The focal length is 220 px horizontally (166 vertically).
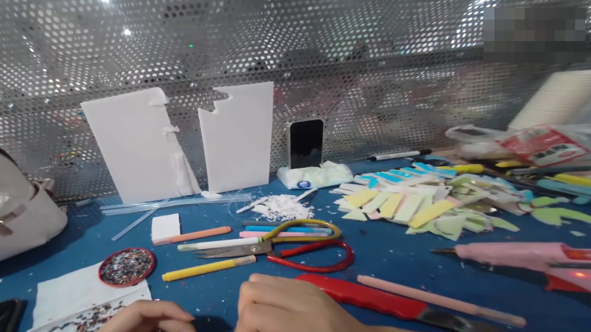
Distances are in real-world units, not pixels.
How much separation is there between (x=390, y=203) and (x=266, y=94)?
1.015 feet

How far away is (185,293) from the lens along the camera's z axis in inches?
8.39

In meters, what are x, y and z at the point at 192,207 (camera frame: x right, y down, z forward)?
(-0.183, 0.099, 0.377)

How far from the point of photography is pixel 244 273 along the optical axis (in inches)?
10.33

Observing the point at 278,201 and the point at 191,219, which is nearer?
the point at 191,219

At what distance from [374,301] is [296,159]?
1.801 ft

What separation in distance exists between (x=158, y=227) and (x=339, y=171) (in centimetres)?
38.5

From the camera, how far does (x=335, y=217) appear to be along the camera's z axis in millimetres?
407

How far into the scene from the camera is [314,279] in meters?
0.265

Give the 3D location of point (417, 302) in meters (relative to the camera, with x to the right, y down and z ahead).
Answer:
(0.113, 0.178, 0.255)

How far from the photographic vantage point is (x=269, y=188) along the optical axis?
48.3 cm

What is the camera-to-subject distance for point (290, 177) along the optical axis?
0.486 metres

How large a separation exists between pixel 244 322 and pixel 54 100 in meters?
0.475

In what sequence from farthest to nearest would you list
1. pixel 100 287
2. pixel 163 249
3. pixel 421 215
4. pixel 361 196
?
pixel 361 196 → pixel 421 215 → pixel 163 249 → pixel 100 287

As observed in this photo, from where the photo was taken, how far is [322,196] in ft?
1.536

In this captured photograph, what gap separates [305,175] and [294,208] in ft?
0.370

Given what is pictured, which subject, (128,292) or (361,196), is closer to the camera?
(128,292)

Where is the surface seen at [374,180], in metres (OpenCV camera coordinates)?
(0.130, 0.040, 0.484)

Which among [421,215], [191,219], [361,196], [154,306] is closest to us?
[154,306]

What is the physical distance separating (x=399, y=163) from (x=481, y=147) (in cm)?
13.2

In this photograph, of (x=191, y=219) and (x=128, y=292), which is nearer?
(x=128, y=292)

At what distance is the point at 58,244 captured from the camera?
239 mm

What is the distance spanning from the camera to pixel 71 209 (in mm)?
323
